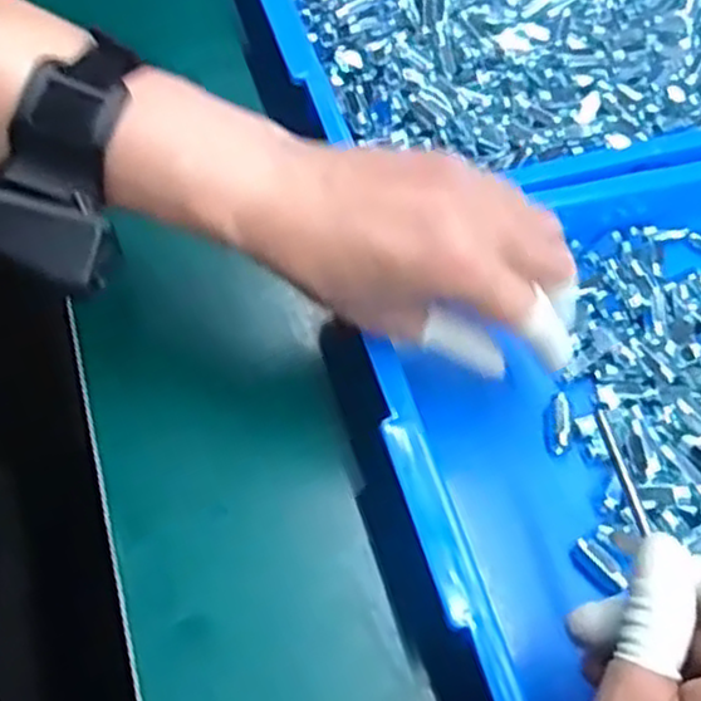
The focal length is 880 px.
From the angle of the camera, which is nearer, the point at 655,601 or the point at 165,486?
the point at 655,601

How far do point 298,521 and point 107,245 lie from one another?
146 mm

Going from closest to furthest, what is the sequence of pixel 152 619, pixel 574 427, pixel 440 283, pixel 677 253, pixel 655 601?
1. pixel 655 601
2. pixel 440 283
3. pixel 152 619
4. pixel 574 427
5. pixel 677 253

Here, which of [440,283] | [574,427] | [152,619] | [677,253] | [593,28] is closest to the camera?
[440,283]

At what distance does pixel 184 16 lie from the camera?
62.9 cm

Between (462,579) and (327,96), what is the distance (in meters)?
0.273

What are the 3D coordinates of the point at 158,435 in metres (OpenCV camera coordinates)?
(-0.085, 0.037, 0.410)

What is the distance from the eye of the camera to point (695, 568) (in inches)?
12.05

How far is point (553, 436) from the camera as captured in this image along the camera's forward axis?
16.52 inches

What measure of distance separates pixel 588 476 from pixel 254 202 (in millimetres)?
202

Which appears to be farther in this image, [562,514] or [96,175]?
[562,514]

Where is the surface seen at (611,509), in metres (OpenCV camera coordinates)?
(0.119, 0.072, 0.404)

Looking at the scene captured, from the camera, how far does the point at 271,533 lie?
1.306 ft

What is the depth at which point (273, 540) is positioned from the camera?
15.61 inches

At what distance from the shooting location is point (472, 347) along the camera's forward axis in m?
0.388

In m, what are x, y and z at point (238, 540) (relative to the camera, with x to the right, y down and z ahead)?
(-0.048, 0.081, 0.397)

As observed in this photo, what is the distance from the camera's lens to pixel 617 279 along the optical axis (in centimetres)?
46.2

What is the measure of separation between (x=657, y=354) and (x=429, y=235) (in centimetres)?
16.5

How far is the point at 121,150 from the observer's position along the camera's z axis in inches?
13.17

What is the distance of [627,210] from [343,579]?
25.4 cm

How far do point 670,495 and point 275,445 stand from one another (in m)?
0.178

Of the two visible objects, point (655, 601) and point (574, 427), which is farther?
point (574, 427)

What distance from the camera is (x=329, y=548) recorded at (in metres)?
0.396
